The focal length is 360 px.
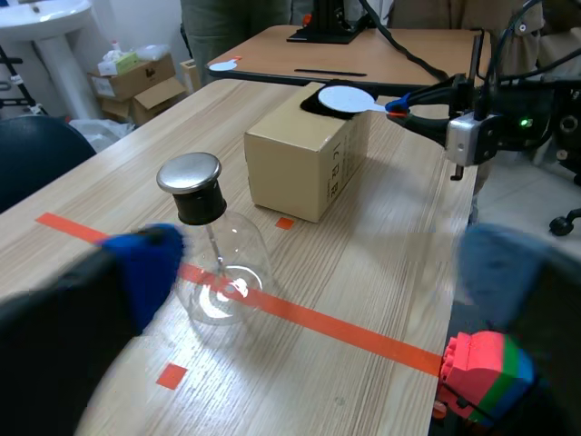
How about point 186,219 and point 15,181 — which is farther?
point 15,181

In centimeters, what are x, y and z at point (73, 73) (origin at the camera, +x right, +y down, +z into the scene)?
(-123.5, -85.6, 198.9)

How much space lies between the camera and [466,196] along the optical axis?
46.4 cm

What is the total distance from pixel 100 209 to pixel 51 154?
196 mm

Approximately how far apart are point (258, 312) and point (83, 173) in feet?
1.332

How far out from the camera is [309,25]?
41.95 inches

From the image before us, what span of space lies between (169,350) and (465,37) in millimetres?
1040

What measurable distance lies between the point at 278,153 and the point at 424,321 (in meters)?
0.232

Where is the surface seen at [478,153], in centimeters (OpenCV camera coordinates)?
(19.7, -7.5, 37.5)

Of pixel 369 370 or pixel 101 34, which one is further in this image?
pixel 101 34

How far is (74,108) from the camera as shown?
206.7 centimetres

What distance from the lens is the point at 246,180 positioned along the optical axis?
0.523 meters

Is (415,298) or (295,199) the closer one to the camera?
(415,298)

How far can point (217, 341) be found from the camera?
33.0cm

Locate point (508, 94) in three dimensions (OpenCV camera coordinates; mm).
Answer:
(224, -135, 366)

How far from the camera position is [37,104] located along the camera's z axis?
162.2 centimetres

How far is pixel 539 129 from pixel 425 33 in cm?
79.1

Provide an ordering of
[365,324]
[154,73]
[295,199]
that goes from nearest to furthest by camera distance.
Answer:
[365,324], [295,199], [154,73]

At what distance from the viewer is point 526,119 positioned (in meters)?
0.362

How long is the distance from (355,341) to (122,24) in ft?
7.799

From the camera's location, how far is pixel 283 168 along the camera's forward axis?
0.414 meters

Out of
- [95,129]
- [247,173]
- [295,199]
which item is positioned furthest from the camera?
[95,129]

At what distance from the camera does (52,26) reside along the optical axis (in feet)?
5.804
